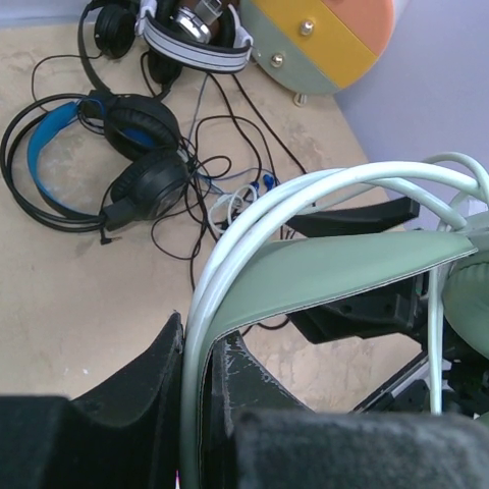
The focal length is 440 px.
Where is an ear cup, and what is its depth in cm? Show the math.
Pixel: (114, 22)
Edges: (95, 31), (132, 31)
Span in pixels = 132 − 95 = 37 px
Real span ≈ 5.5 cm
Depth = focal length × real span / span in pixels = 440 × 5.5 / 37 = 65.4 cm
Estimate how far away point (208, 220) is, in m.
0.643
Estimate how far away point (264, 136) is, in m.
0.748
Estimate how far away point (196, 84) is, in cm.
71.6
